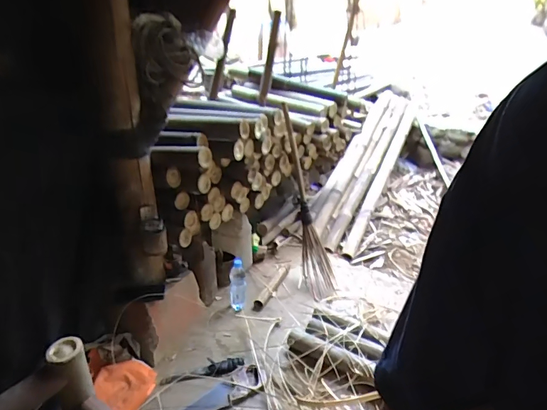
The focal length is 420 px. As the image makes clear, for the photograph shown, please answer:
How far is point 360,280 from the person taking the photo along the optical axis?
6.157 feet

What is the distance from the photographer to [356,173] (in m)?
2.327

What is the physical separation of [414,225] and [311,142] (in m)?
0.802

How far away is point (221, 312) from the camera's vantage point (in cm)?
164.0

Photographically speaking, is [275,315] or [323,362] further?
[275,315]

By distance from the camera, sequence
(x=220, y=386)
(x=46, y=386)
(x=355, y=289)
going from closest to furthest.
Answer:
(x=46, y=386)
(x=220, y=386)
(x=355, y=289)

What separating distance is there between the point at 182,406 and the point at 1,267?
68.2cm

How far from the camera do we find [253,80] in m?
2.242

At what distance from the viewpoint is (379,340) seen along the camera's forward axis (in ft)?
4.767

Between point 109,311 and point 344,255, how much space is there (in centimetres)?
113.5

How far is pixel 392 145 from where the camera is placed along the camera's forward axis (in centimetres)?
244.8

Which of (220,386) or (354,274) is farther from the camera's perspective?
(354,274)

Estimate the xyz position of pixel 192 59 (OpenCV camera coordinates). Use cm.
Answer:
(-24.1, -43.4, 124.0)

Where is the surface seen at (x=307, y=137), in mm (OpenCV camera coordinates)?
(154, -304, 1858)

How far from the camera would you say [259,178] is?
5.114 ft

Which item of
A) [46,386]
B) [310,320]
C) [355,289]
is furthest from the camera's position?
[355,289]

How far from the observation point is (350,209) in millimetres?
2194

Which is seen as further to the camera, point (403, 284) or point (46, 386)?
point (403, 284)

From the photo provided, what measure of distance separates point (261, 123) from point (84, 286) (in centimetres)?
78.8

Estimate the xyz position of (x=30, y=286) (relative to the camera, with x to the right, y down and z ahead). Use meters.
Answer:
(-0.743, 0.248, 1.267)

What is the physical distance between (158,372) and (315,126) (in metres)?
1.175

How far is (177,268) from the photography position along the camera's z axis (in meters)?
1.501

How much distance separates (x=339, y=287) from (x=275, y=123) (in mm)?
782
